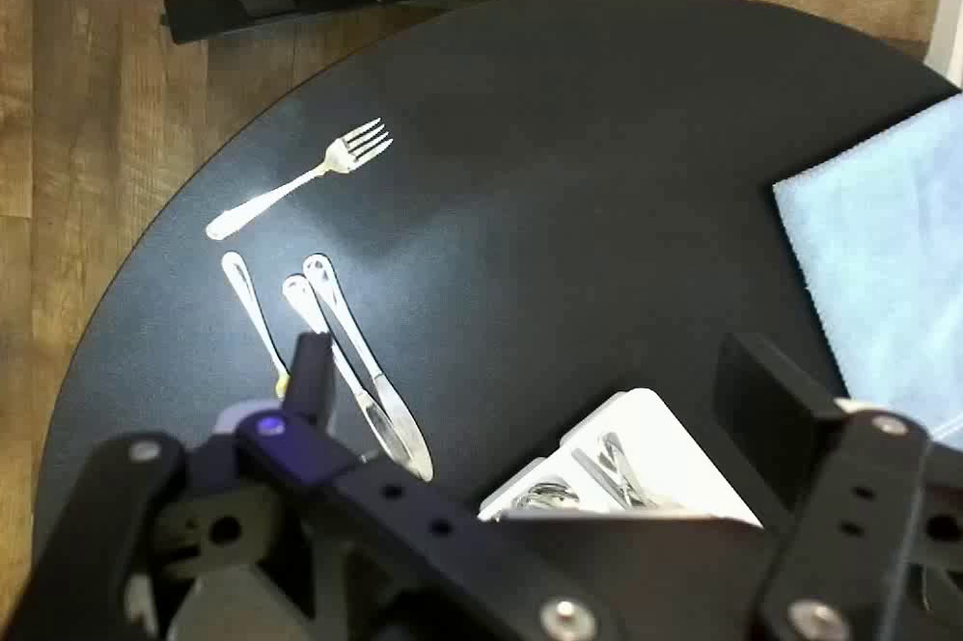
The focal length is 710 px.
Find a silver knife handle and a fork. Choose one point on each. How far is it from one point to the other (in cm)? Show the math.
Silver knife handle: at (318, 268), depth ~ 59.5 cm
Fork: at (352, 150), depth ~ 58.1 cm
Difference in the image plane ~ 10.1 cm
Depth difference = 59.5 - 58.1 = 1.4 cm
Straight-line distance = sqrt(difference in the image plane**2 + depth difference**2) = sqrt(10.1**2 + 1.4**2) = 10.2 cm
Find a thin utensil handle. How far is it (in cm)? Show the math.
Pixel: (233, 261)
Edges: (228, 251), (274, 366)
Apparent size = sqrt((274 - 228)**2 + (366 - 251)**2) = 124 px
Actual size ~ 10.4 cm
Distance = focal length * actual size / apparent size = 710 * 10.4 / 124 = 59.5 cm
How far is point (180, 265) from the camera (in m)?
0.587
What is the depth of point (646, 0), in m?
0.577
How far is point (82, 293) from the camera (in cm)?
135.5
